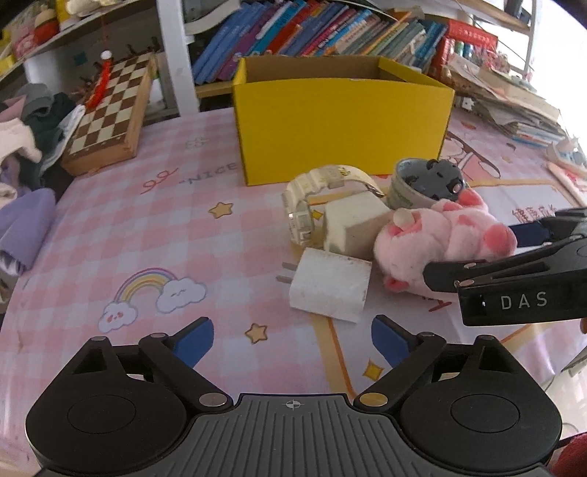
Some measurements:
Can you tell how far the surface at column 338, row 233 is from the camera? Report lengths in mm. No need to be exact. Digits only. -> 191
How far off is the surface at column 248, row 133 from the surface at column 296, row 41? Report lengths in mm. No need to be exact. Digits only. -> 419
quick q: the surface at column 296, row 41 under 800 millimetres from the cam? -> Yes
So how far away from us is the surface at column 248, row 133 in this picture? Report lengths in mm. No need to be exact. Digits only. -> 246
